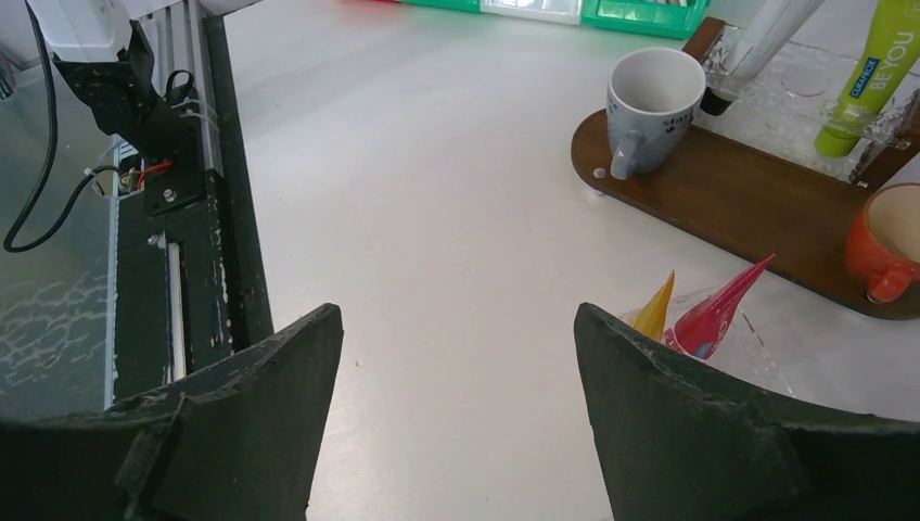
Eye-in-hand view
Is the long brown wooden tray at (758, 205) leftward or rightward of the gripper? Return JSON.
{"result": "right"}
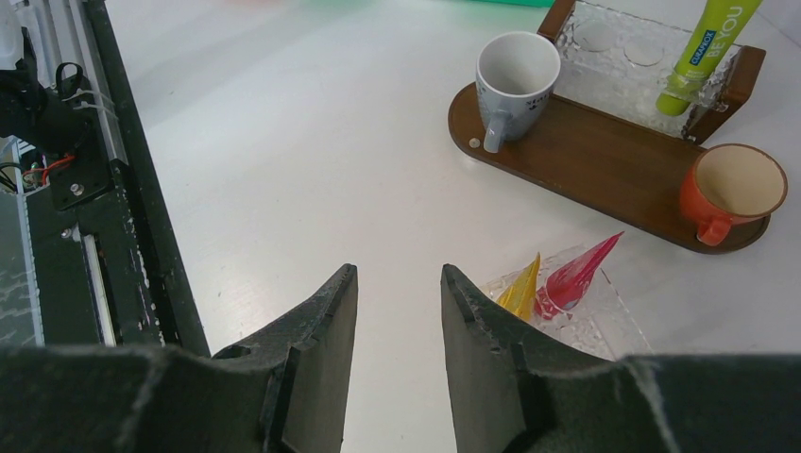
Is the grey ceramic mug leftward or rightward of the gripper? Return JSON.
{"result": "right"}
